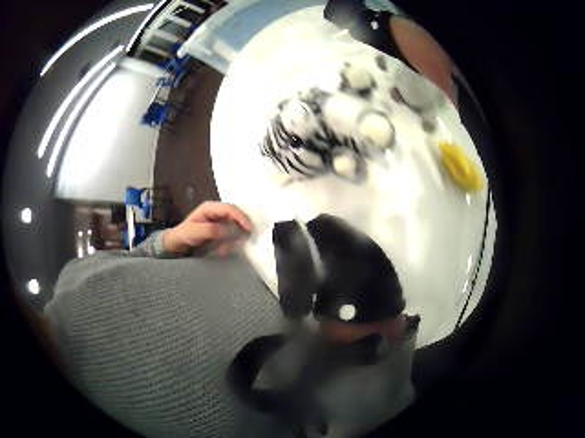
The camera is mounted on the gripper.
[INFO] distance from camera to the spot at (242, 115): 267 mm
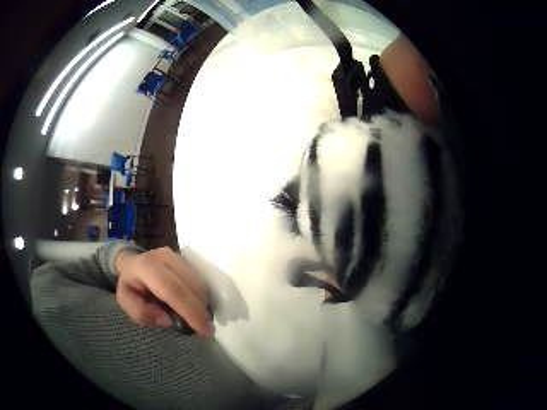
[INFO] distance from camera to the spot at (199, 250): 151 mm
